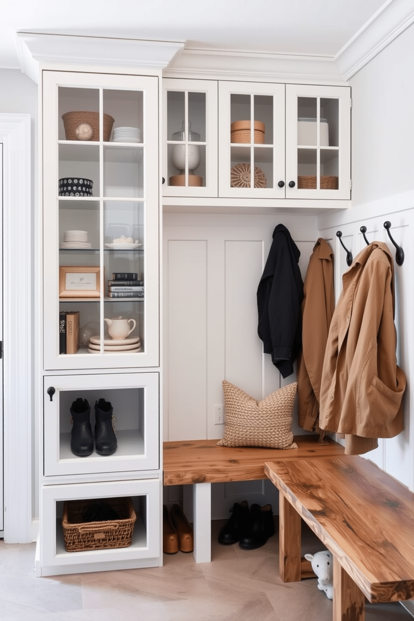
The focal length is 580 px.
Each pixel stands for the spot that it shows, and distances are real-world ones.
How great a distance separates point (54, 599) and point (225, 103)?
2.38 meters

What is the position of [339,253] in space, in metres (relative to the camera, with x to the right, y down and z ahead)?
(0.69, -0.30, 3.01)

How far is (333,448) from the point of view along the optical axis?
3.04m

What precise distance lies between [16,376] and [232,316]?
1190 millimetres

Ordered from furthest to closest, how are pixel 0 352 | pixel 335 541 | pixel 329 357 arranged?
pixel 0 352 → pixel 329 357 → pixel 335 541

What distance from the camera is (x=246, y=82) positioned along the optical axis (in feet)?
9.28

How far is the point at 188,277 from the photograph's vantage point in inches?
124

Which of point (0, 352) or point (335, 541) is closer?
point (335, 541)

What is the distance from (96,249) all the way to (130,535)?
135 centimetres

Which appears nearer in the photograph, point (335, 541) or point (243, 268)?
point (335, 541)

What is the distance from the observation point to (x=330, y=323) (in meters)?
3.04

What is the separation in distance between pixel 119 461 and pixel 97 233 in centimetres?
106

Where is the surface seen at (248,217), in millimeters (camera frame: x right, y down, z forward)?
(233, -515, 3195)

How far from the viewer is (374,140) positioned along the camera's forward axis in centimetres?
266

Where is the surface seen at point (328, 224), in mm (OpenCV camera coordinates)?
(660, -467, 3133)

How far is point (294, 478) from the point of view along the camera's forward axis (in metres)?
2.50

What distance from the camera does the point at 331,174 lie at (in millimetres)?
2930

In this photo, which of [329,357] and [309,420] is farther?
[309,420]

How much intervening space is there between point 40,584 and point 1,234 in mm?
1673

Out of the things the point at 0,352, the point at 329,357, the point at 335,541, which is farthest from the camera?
the point at 0,352

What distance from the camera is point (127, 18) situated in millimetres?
2381

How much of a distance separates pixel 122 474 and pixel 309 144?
1854 millimetres

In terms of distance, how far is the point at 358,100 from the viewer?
2822 millimetres
